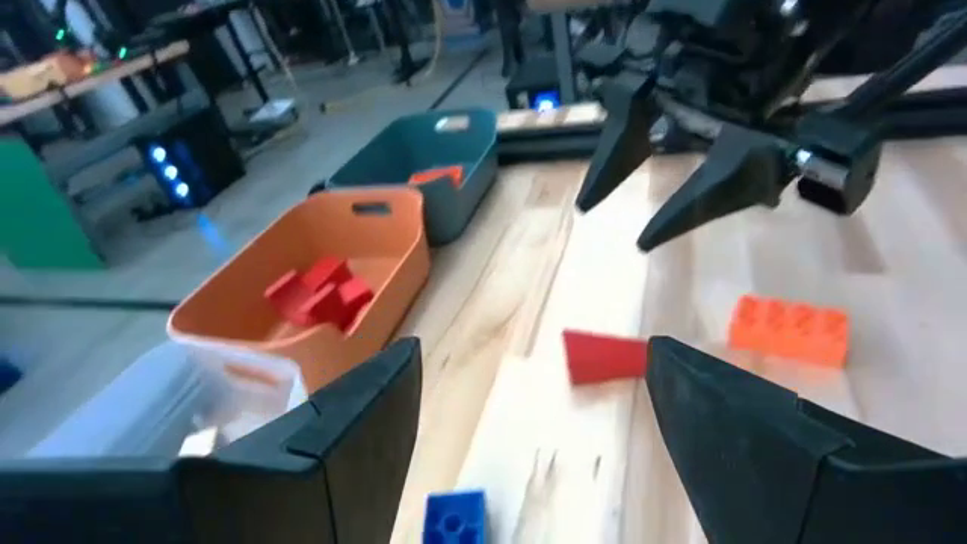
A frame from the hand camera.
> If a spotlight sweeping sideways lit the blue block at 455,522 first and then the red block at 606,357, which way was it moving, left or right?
Right.
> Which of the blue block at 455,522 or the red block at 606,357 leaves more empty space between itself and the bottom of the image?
The red block.
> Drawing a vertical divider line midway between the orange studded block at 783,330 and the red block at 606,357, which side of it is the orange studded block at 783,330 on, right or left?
Right.
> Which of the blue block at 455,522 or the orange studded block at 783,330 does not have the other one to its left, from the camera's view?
The blue block.
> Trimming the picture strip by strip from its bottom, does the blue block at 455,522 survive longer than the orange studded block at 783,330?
No.
